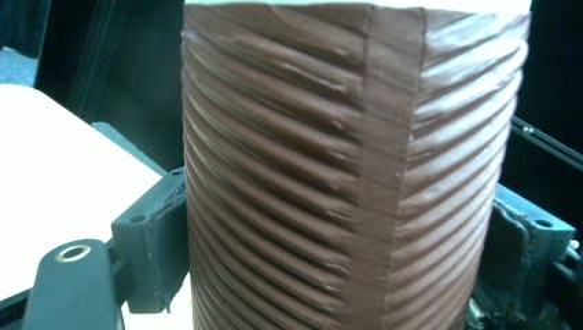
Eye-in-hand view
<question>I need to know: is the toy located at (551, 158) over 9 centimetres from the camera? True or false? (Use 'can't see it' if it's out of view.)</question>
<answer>can't see it</answer>
